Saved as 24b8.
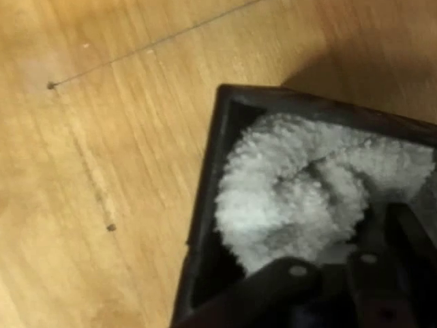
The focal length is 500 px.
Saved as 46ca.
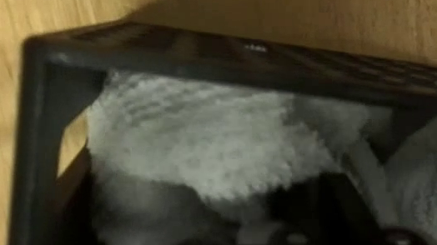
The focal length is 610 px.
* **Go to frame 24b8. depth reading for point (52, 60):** 29.4 centimetres
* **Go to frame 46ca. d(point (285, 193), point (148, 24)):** 9.0 centimetres
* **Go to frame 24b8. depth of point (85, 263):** 31.1 centimetres
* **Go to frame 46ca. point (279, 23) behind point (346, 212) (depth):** 9.6 centimetres
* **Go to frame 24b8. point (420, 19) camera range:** 24.3 centimetres
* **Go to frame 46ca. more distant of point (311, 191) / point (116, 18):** Point (116, 18)
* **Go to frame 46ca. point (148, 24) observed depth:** 21.5 centimetres
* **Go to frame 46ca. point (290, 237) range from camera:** 12.7 centimetres
